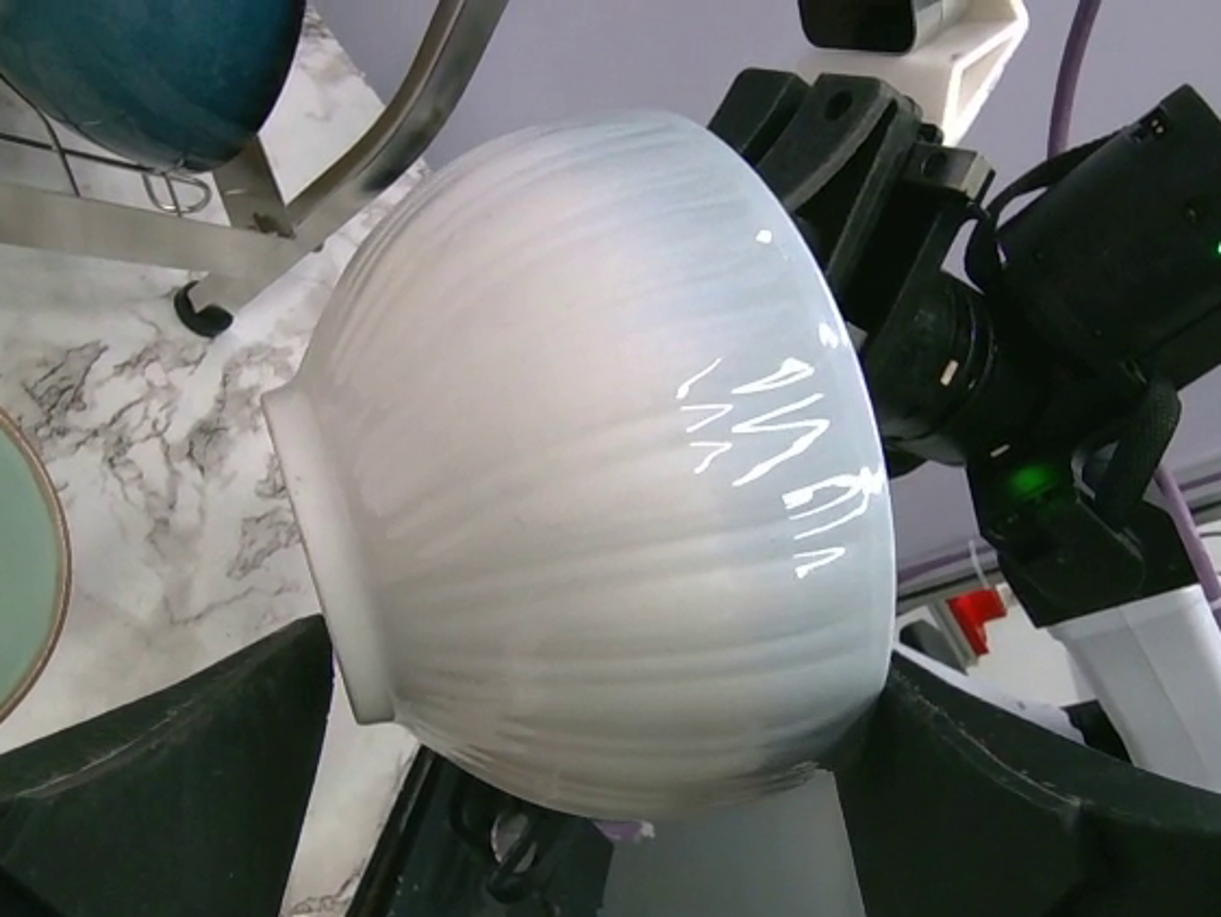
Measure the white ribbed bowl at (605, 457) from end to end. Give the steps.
Real span: about 9.3 cm
Edge pixels: (490, 143), (686, 813)
Span in the image = sqrt((686 - 490)^2 + (813 - 143)^2) = 698 px
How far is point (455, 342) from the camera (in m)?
0.10
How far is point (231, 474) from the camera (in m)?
0.35
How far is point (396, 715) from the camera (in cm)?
12.2
